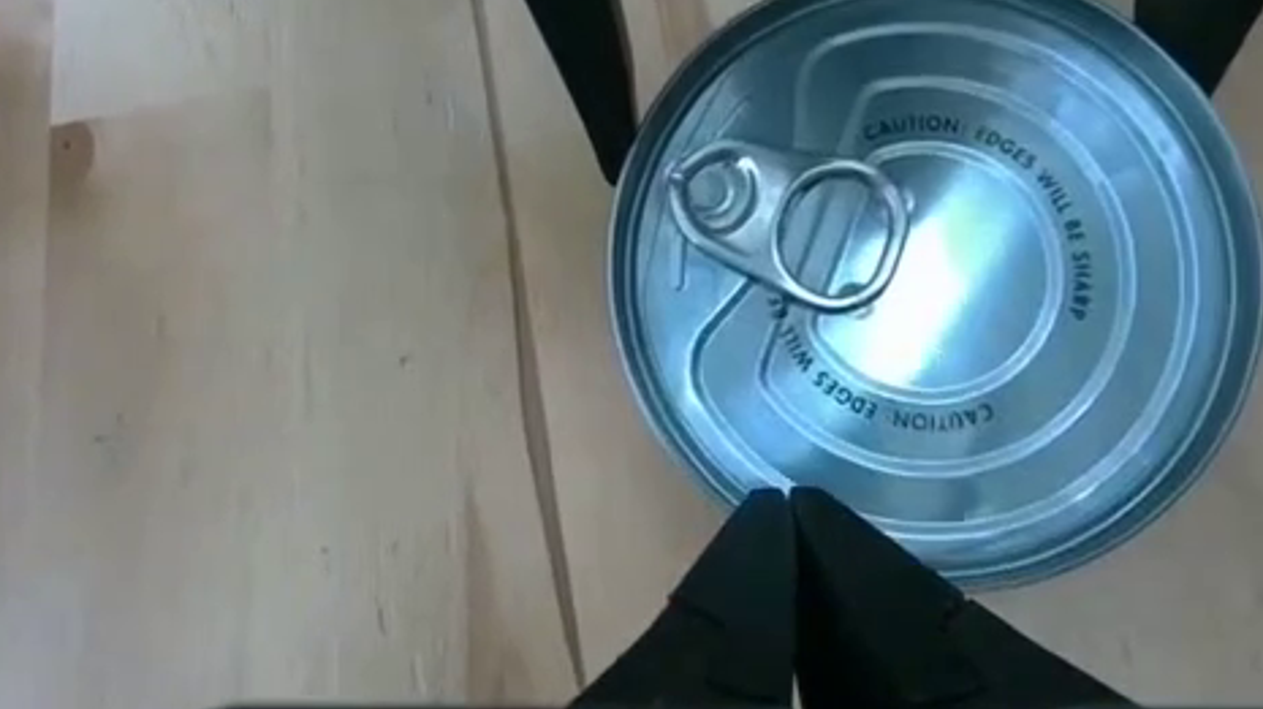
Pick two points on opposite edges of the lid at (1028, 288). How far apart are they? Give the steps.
Real size ≈ 8.1 cm
Edges: (633, 149), (1250, 367)
Apparent size = √((1250 - 633)² + (367 - 149)²) = 654 px
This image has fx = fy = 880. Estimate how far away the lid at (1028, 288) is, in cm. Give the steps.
Depth = focal length · real size / apparent size = 880 · 8.1 / 654 = 10.9 cm
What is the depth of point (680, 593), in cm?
7.6
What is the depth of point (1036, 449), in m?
0.108
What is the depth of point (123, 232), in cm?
16.1
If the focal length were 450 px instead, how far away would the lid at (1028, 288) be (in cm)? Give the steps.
Depth = focal length · real size / apparent size = 450 · 8.1 / 654 = 5.6 cm
